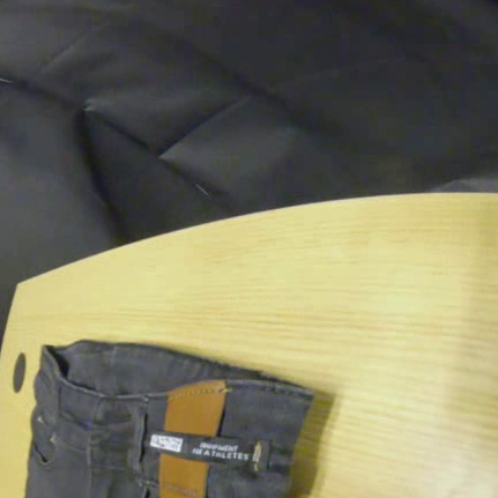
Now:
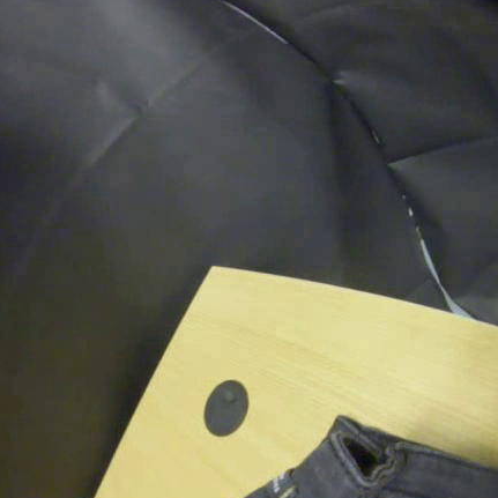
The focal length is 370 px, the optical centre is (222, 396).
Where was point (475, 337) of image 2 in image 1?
[105, 265]
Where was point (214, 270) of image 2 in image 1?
[20, 285]
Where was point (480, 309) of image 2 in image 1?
hidden
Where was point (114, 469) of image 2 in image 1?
out of view
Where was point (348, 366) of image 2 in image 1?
[59, 317]
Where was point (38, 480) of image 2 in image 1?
out of view
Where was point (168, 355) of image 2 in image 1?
[1, 355]
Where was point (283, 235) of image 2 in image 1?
[65, 245]
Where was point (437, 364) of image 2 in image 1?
[89, 292]
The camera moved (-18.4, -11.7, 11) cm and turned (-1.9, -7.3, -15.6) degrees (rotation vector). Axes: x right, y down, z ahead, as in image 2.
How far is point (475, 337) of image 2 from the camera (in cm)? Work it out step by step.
Same point in image 1: (105, 265)
Lens distortion: too large to triangulate
Depth: about 19.0 cm
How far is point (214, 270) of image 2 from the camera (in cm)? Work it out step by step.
Same point in image 1: (20, 285)
Lens distortion: too large to triangulate
Depth: about 42.1 cm
